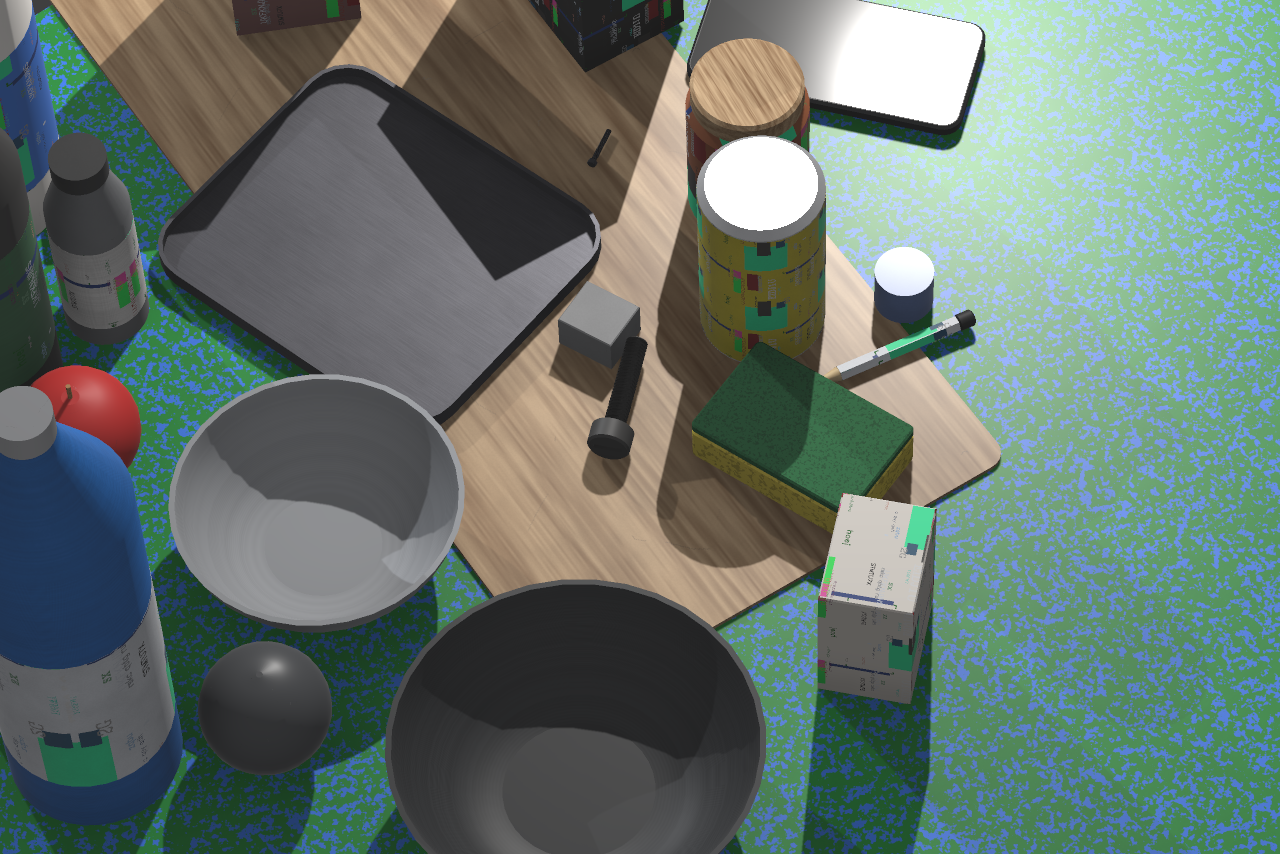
Query: What's the z-distance of the sponge at [800, 436] from the camera?
Result: 9.0ft, roughly.
Query: The block at [598, 324]: less than 5ft from camera?
Result: Nope.
Query: The spot at [548, 282] — depth?
Result: Roughly 9.3ft from the viewpoint.
Query: How far away from the viewer does the tray at [380, 241] sit?
Result: About 9.4ft from the camera.
Query: Using depth, how far is the phone at [861, 56] from the spot at [242, 559]?
Result: roughly 1.5ft
Query: If I'm looking through this camera, how far away is the phone at [861, 56]?
Result: About 9.6ft.
Query: Roughly how far is the sponge at [800, 436] from the block at [598, 324] in the actual scene?
Result: About 0.4ft.
Query: Please tell me the depth of the spot at [421, 159] as seen from the camera.
Result: It's roughly 9.5ft from the lens.
